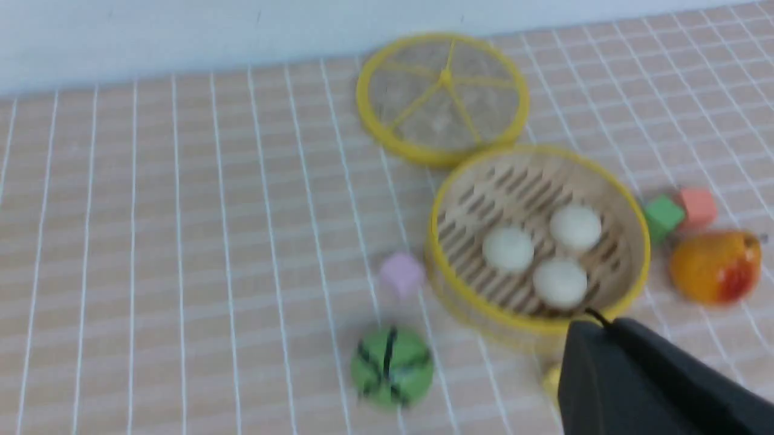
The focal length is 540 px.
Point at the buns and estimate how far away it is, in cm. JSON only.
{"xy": [508, 248], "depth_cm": 53.5}
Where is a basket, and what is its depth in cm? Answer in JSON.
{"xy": [433, 241], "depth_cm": 52.6}
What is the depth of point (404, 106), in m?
0.653
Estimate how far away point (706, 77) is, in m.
0.729
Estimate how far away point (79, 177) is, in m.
0.610
